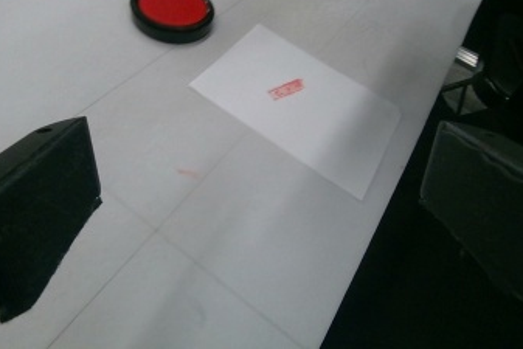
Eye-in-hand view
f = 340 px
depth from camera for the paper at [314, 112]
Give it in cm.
approximately 26.2 centimetres

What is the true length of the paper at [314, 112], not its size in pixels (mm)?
approximately 148 millimetres

